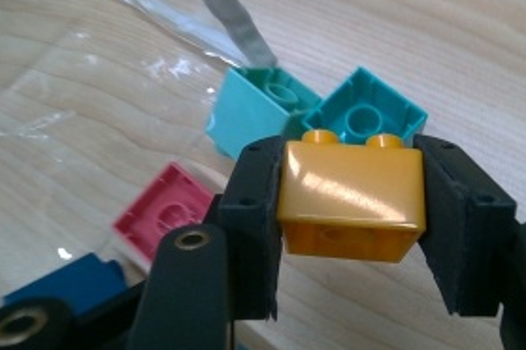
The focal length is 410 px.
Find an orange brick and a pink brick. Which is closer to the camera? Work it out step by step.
Orange brick: pixel (351, 196), depth ≈ 8.7 cm
Pink brick: pixel (163, 211), depth ≈ 14.7 cm
Compare the depths: 8.7 < 14.7
Closer: orange brick
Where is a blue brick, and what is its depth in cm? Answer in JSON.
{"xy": [68, 285], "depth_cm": 12.9}
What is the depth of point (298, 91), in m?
0.166
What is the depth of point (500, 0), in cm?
18.5
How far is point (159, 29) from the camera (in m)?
0.199
